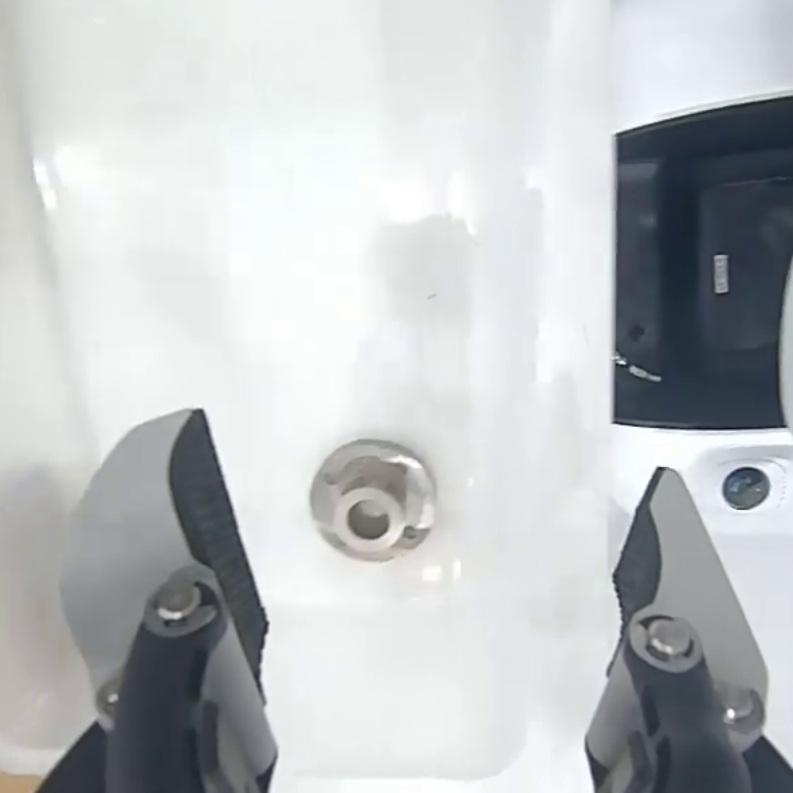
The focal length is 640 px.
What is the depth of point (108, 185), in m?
0.250
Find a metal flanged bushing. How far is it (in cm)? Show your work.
Pixel: (375, 495)
Endpoints: (310, 500), (435, 500)
Apparent span = 435 - 310 = 125 px
Real span: about 5.5 cm
Depth = focal length * real span / apparent span = 640 * 5.5 / 125 = 28.2 cm
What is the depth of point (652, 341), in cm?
72.9
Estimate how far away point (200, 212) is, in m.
0.252
